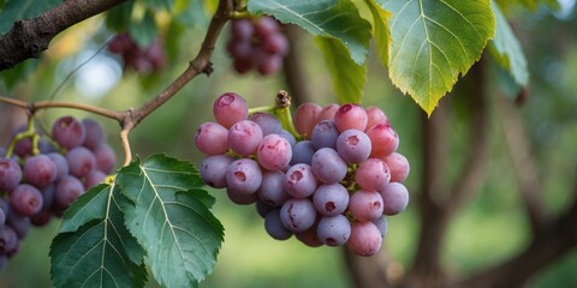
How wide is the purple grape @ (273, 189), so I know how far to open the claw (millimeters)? Roughly 18mm.
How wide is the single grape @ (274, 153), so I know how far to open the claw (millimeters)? Roughly 19mm.
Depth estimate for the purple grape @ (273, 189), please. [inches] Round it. Roughly 24in.
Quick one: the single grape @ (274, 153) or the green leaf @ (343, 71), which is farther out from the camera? The green leaf.
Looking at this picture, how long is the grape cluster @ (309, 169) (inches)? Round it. Roughly 5in.
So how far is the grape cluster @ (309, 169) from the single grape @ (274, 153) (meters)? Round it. Roughly 0.02m.
